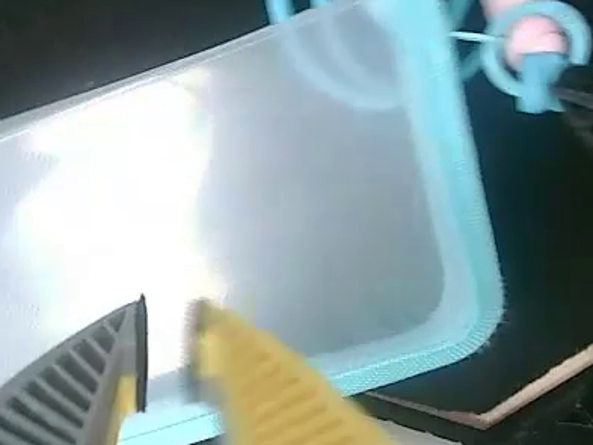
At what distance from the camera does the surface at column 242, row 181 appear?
23.0 centimetres from the camera.
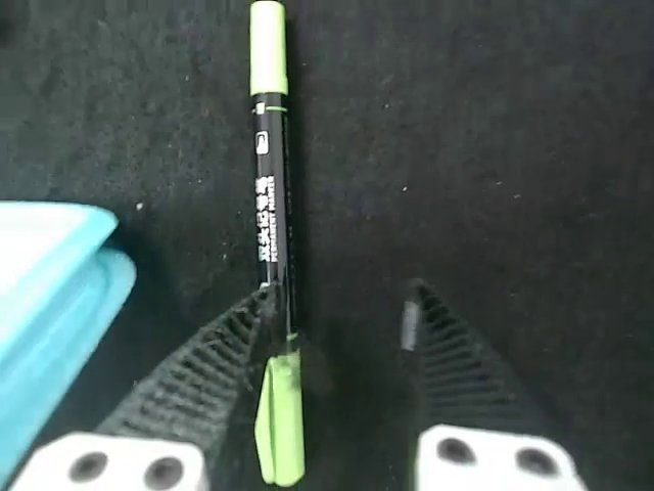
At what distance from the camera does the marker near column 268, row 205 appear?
13.9 centimetres from the camera.
